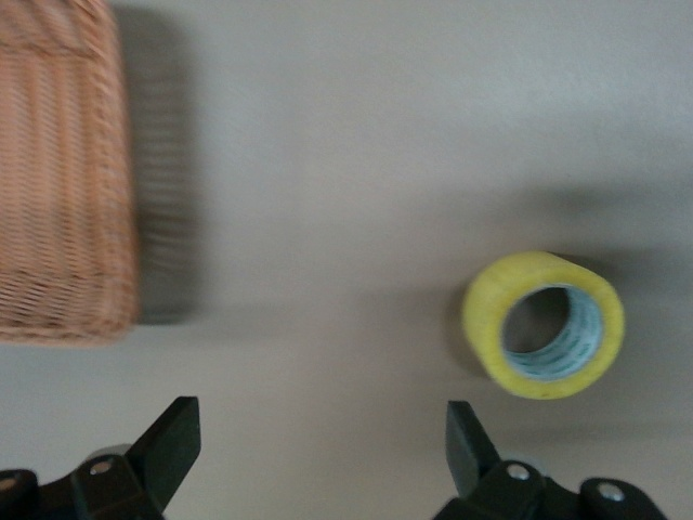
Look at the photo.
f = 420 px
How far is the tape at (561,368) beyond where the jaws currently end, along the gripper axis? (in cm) 16.4 centimeters
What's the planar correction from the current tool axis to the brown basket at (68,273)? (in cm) Left 22.7 centimeters, up 3.8 centimeters
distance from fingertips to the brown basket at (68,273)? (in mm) 298 millimeters
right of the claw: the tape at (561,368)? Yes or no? Yes
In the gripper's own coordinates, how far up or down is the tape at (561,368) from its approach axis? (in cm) Down 3.5 centimeters
